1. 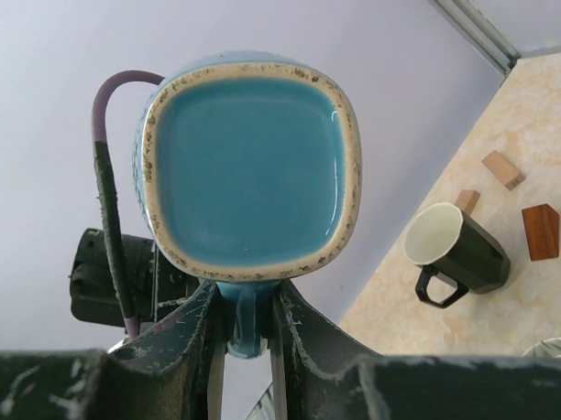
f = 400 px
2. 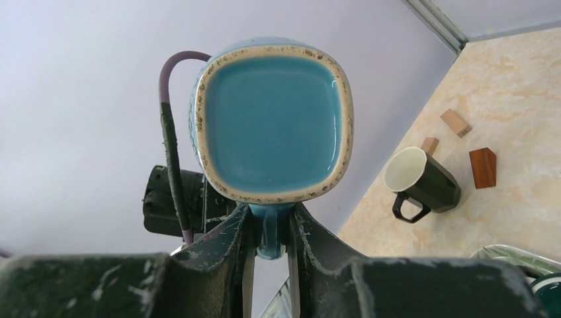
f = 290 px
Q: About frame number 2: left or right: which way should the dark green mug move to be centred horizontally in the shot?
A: Left.
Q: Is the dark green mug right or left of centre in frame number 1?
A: Right.
